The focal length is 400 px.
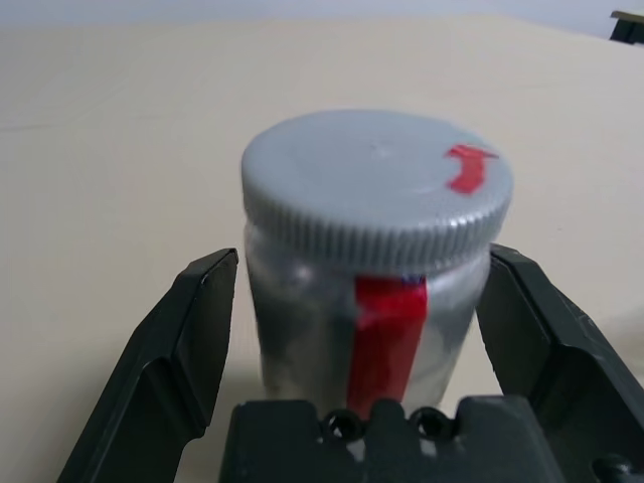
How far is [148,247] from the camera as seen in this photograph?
0.669 ft

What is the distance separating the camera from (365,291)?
3.01 inches

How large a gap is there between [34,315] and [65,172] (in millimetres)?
131

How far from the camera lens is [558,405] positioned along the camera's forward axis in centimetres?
8.0

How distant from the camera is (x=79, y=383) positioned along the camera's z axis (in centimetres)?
14.3

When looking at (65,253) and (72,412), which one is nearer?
(72,412)

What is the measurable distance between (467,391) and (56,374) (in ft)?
0.50

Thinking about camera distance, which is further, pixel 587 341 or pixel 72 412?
pixel 72 412

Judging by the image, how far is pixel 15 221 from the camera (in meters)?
0.21

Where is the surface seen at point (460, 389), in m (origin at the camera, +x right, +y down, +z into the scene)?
(0.053, 0.056, 0.151)

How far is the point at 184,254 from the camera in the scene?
201mm

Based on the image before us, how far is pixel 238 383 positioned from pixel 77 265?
0.343 feet

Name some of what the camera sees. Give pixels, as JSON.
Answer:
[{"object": "bottle", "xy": [374, 273]}]

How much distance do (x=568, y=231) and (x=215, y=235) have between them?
8.01 inches

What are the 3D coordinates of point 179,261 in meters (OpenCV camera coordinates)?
(-0.071, 0.009, 0.197)

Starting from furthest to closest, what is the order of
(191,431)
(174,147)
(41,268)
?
(174,147) → (41,268) → (191,431)

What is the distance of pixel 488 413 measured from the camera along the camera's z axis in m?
0.06

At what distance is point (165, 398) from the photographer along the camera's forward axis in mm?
81
